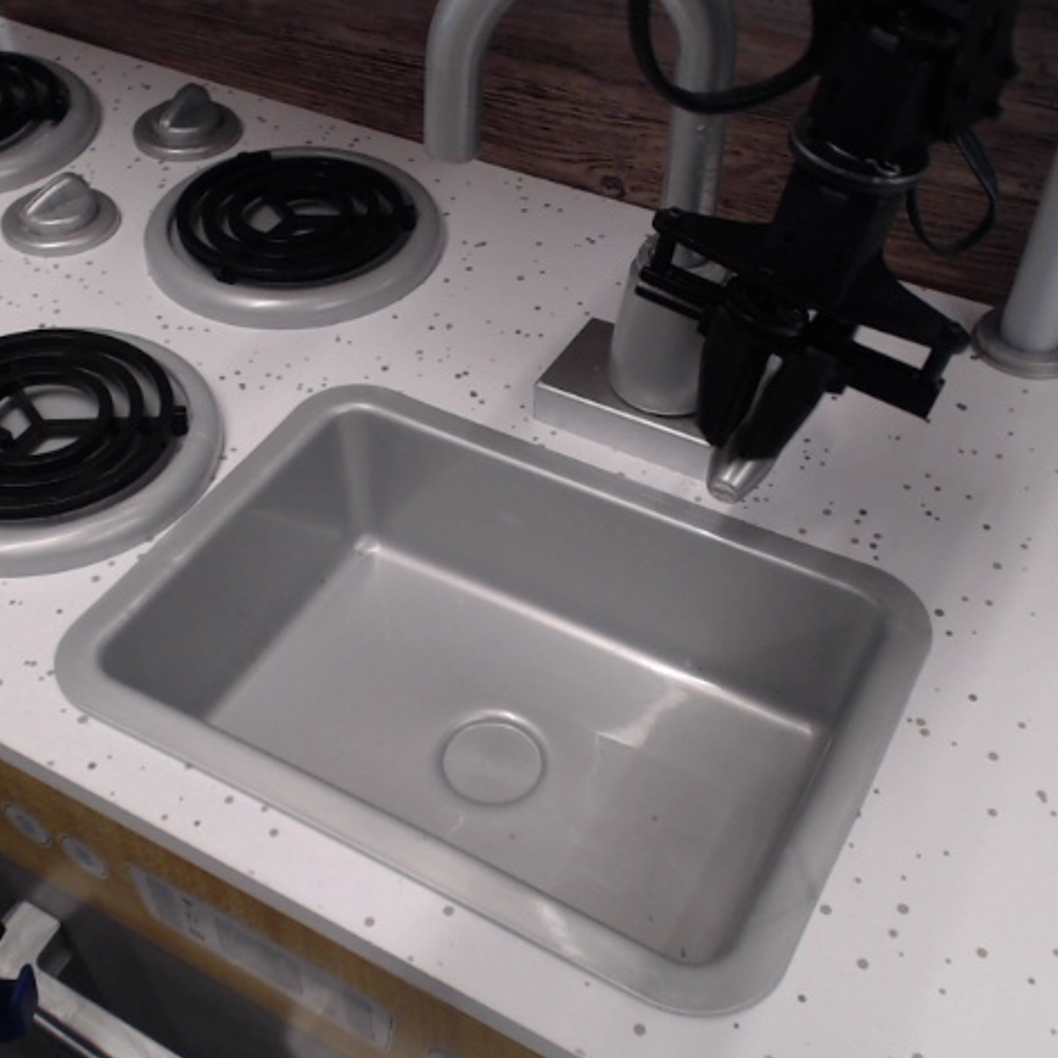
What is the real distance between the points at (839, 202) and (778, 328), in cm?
5.1
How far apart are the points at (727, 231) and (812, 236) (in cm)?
3.7
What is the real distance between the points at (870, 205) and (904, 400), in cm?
6.8
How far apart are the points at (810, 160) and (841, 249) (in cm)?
3.1
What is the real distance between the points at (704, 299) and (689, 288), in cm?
0.6
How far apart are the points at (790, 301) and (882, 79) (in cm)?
7.2
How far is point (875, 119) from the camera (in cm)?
36.8
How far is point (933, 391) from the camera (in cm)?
41.6
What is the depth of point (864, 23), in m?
0.361
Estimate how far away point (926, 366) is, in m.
0.415
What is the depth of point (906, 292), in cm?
41.9
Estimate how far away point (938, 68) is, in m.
0.359
